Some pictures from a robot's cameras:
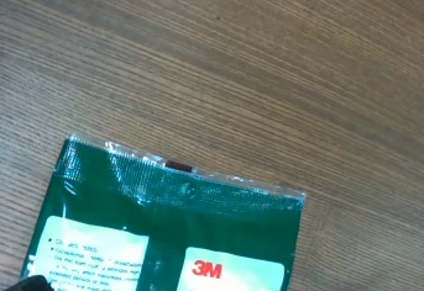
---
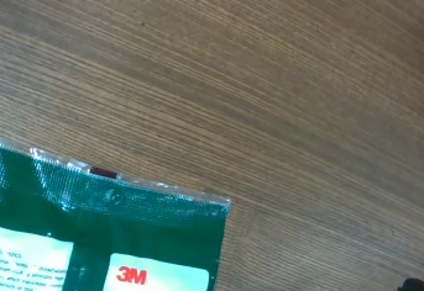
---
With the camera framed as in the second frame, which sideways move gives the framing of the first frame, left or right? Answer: left
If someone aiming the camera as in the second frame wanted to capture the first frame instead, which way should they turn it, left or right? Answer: left
